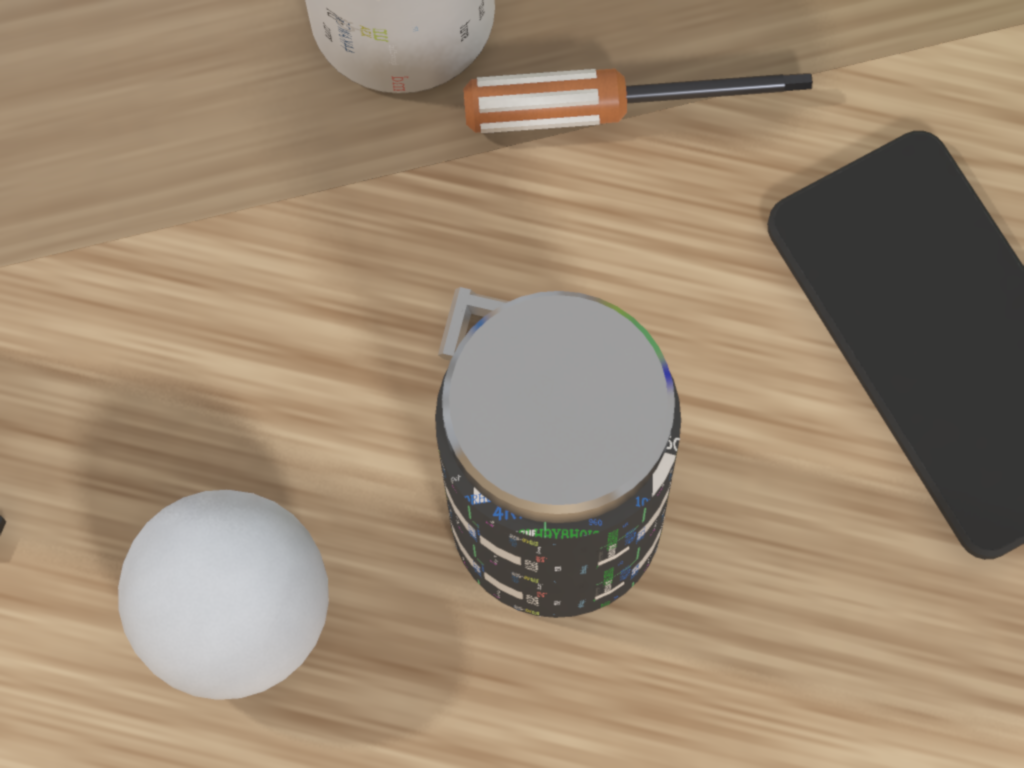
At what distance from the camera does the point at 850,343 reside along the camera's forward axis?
0.827 meters

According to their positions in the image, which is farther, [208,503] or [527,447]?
[208,503]

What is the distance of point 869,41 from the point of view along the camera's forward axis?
0.867 m

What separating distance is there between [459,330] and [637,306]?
0.062 meters

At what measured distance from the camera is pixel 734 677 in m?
0.803

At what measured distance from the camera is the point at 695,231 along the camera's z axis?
84.8 cm

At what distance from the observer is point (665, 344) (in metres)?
0.836

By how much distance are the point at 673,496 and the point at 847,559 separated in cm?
6.2

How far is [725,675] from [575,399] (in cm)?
15.9

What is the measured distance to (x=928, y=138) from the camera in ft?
2.781

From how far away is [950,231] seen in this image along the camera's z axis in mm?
838

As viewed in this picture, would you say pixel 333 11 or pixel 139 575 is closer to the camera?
pixel 139 575

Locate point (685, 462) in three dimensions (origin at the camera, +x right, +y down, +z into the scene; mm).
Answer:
(59, 27, 824)

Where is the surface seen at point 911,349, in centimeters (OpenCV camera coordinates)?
(13.5, -1.2, 82.6)

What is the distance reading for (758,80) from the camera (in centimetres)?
84.9

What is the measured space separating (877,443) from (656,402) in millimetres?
165

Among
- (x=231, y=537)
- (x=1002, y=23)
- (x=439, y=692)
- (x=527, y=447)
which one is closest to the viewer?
(x=527, y=447)
